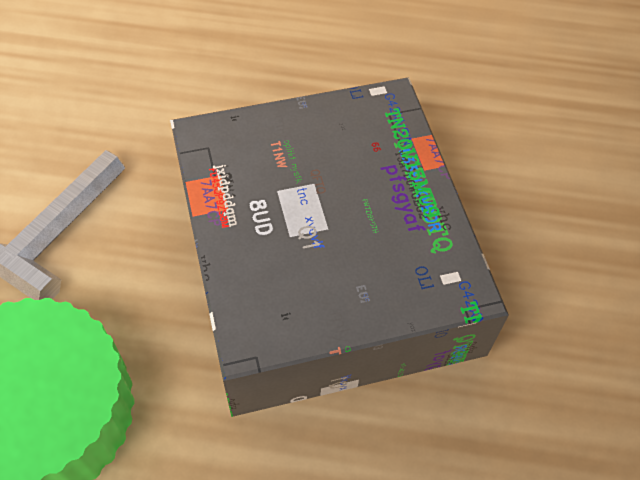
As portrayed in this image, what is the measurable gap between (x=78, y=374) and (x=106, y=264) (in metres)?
0.047

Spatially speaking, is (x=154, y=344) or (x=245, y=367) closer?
(x=245, y=367)

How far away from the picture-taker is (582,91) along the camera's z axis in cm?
27.9

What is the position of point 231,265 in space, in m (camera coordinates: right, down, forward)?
(-0.023, 0.007, 0.206)

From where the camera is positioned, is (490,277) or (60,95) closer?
(490,277)

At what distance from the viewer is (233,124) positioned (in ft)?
0.757

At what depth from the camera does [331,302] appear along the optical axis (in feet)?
0.659

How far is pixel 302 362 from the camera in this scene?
193 mm

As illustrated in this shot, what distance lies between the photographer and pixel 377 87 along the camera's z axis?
0.785 feet

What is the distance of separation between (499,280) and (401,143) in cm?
5.2

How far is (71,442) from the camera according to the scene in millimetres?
190

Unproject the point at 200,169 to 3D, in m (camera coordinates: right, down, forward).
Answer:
(-0.034, -0.020, 0.222)

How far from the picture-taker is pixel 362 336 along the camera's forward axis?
0.196 meters

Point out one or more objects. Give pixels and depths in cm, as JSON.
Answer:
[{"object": "box", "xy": [332, 245], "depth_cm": 21.0}]

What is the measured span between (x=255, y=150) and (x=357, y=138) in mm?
30

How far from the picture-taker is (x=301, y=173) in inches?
8.74

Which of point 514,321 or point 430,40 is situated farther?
point 430,40

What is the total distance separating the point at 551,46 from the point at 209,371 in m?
0.175
